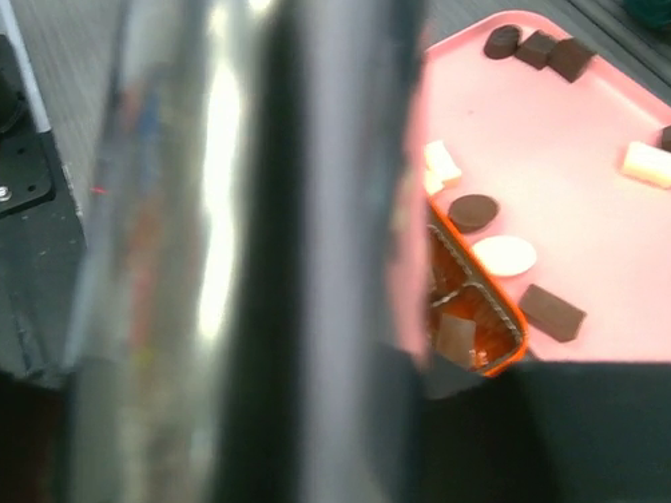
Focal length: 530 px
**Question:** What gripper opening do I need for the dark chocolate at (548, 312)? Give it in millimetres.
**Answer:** 23mm

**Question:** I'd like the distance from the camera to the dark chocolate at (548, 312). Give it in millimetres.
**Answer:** 317mm

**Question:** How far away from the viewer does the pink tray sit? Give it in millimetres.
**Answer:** 397mm

